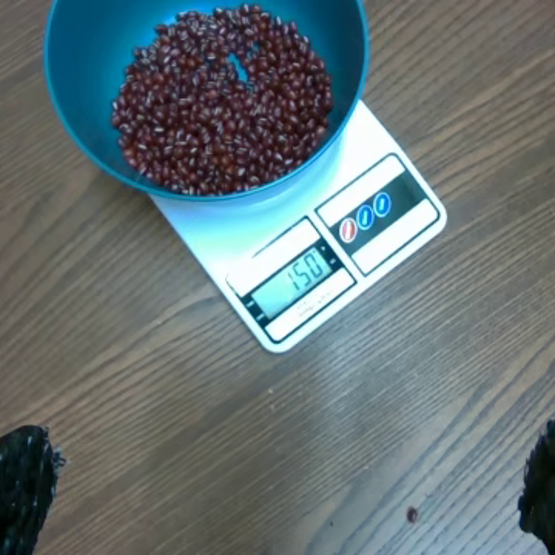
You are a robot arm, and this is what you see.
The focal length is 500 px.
what is distance of the white scale at (329, 253) to the camera
Roughly is fine. Answer in a sentence.
=> From the viewpoint of this photo, the white scale at (329, 253) is 33 centimeters away.
Operator question: is the white scale at (329, 253) on the right of the gripper?
=> yep
